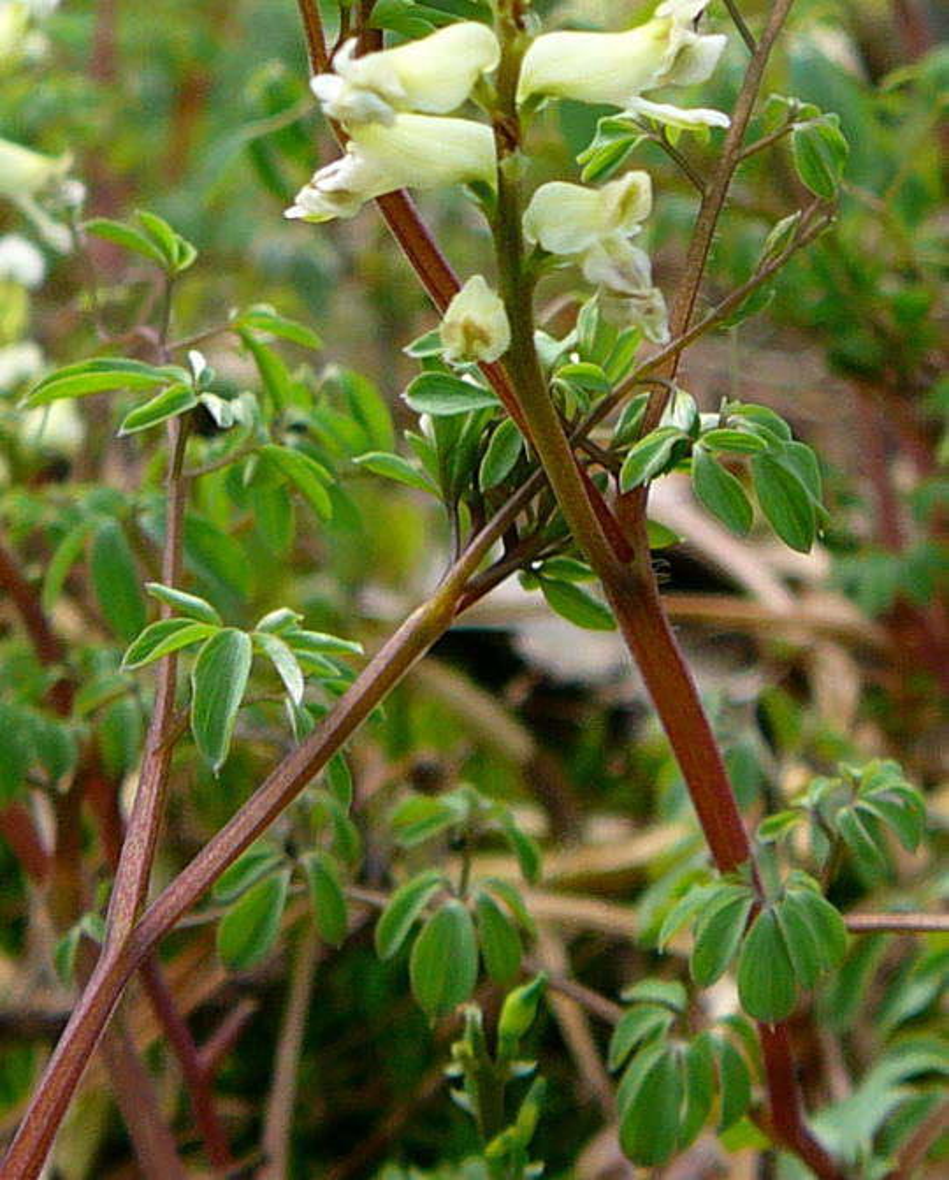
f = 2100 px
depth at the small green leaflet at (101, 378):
0.171 m.
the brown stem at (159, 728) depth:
0.168 m.
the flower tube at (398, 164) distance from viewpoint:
0.140 m.
